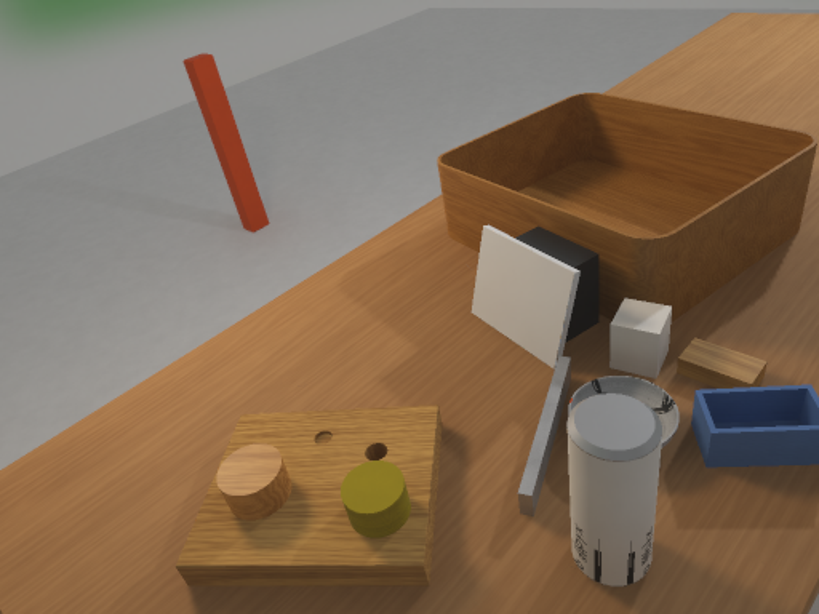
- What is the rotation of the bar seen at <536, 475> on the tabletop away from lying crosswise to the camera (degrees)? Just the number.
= 68
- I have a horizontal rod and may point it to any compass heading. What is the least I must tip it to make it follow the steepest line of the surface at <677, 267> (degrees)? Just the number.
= 90
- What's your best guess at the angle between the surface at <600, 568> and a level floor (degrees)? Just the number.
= 90
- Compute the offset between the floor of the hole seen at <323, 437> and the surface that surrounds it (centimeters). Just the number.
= 0.4
